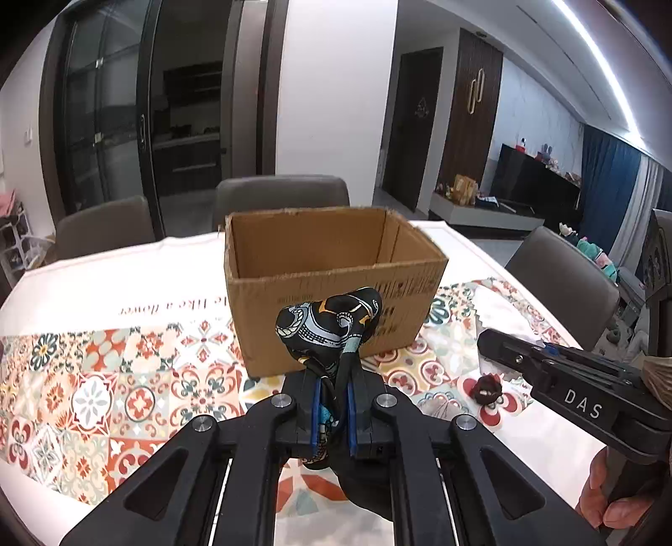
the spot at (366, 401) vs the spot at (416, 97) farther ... The spot at (416, 97)
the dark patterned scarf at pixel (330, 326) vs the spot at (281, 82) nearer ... The dark patterned scarf at pixel (330, 326)
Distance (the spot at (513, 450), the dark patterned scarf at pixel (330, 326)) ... 32.8 cm
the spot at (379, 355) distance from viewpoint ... 34.2 cm
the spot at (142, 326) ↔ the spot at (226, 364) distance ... 17.4 cm
